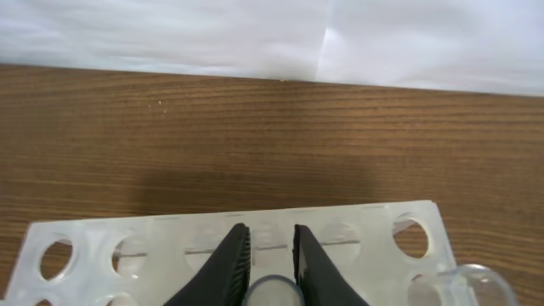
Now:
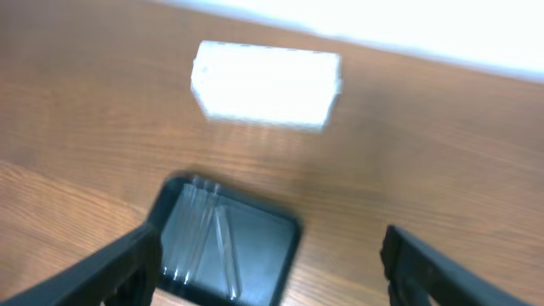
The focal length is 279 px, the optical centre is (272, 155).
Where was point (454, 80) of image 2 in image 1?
out of view
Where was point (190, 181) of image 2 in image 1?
out of view
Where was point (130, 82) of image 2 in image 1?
out of view
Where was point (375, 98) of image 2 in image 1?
[467, 197]
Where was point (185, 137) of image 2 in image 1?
out of view
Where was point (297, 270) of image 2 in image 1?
out of view
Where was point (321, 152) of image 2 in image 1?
out of view
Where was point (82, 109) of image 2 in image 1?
out of view
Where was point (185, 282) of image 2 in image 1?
out of view
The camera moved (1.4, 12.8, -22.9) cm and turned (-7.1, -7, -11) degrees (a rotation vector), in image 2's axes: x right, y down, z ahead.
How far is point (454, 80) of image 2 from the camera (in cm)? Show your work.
In image 1: out of view, so can't triangulate
Depth ≈ 43.7 cm
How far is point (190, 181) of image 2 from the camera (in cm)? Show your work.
In image 1: out of view, so can't triangulate
Depth ≈ 39.6 cm
